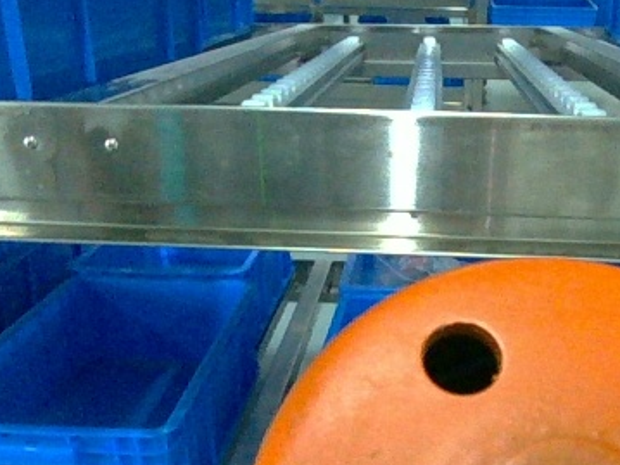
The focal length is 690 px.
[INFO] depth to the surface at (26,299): 134.8 cm
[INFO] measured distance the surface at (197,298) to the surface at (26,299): 37.2 cm
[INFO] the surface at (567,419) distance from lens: 7.2 cm
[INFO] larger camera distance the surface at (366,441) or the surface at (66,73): the surface at (66,73)
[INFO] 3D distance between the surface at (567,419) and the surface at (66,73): 57.6 cm
